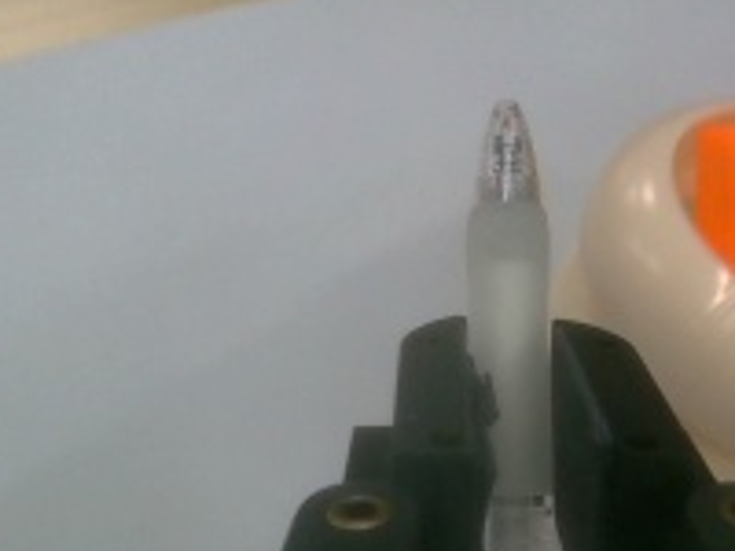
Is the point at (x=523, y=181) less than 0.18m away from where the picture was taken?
yep

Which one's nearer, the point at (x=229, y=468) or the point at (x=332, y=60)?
the point at (x=229, y=468)

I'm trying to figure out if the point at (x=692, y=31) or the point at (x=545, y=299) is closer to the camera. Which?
the point at (x=545, y=299)

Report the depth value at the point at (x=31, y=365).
roughly 0.229m

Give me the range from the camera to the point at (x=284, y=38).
roughly 0.354m

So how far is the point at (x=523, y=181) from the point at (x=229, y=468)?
roughly 0.146m

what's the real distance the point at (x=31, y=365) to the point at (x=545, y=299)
roughly 0.180m

